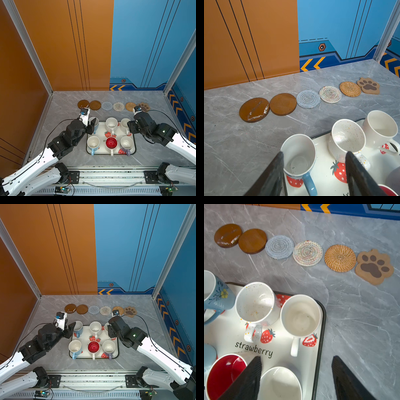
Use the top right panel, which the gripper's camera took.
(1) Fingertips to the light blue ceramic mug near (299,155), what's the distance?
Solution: 271 millimetres
